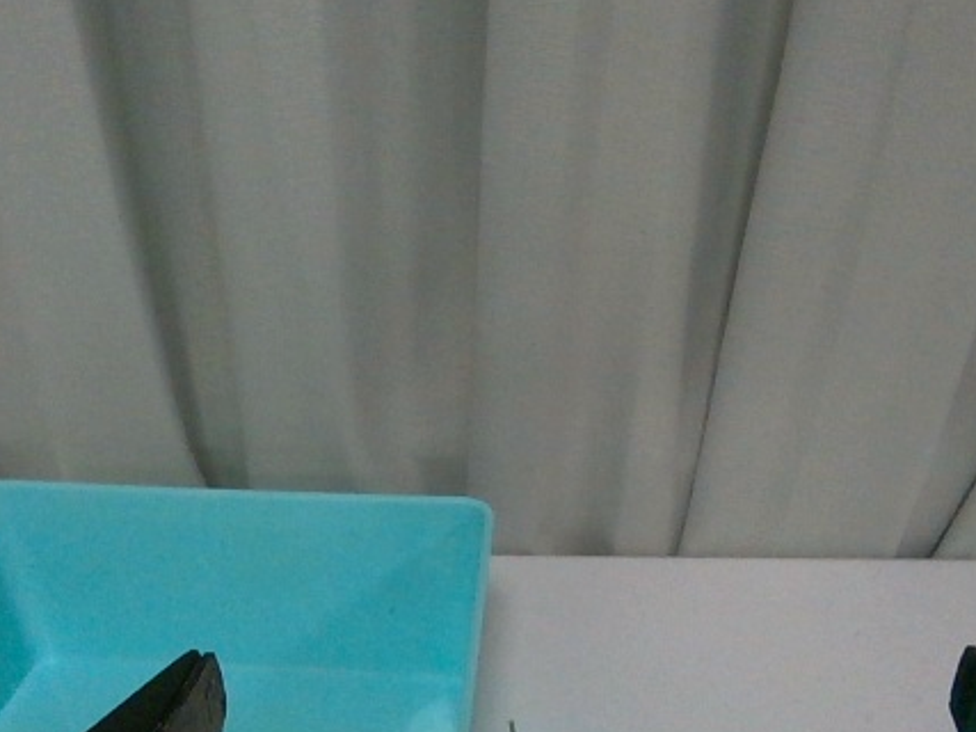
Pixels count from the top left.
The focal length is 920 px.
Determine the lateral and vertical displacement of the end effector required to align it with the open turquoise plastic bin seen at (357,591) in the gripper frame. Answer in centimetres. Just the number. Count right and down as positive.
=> [-7.2, 20.0]
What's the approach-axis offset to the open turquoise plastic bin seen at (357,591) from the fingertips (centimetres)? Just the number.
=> 27.0
